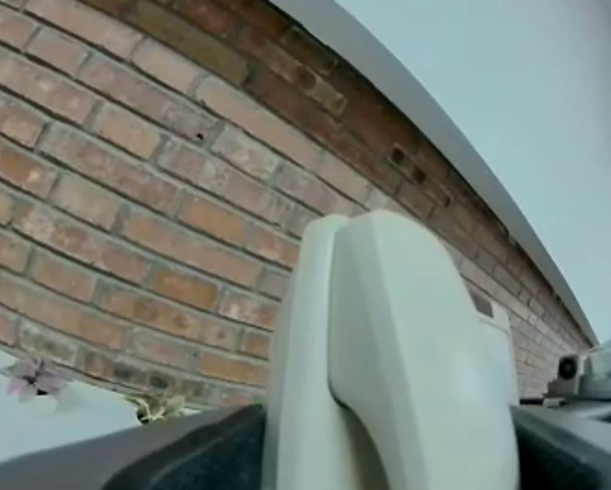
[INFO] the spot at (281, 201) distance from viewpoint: 0.49 meters
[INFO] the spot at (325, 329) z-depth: 0.07 meters
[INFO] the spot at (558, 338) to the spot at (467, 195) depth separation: 0.45 meters
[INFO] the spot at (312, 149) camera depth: 0.50 meters
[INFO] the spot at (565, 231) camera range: 0.68 meters
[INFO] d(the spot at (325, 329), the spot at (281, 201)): 0.43 meters
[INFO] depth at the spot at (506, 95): 0.48 meters
